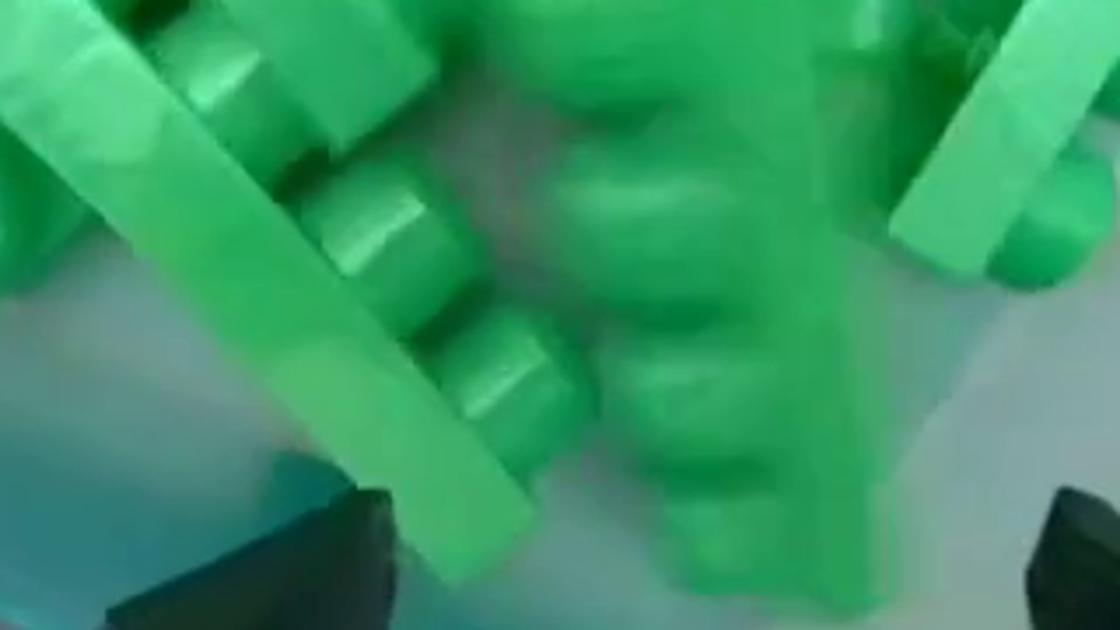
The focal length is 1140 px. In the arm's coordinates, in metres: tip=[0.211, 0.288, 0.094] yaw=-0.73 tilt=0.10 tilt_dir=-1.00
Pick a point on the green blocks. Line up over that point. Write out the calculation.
Green blocks: at (645, 225)
Going straight down, the gripper lands at: (662, 342)
Offset right in the image ≈ -0.003 m
Offset up in the image ≈ 0.018 m
Image right, in the arm's axes = (cos(yaw), sin(yaw)) = (cos(-0.73), sin(-0.73)) = (0.745, -0.667)
Image up, in the arm's axes = (-sin(yaw), cos(yaw)) = (0.667, 0.745)
Move = offset right × image right + offset up × image up = -0.003 × (0.745, -0.667) + 0.018 × (0.667, 0.745) = (0.010, 0.015) m
Target = tip + move = (0.211, 0.288) + (0.010, 0.015) = (0.221, 0.303) m
Length of the move = √(0.010² + 0.015²) = 0.018 m
Lined up to begin with (within 0.02 m)? 0.018 < 0.02, so yes
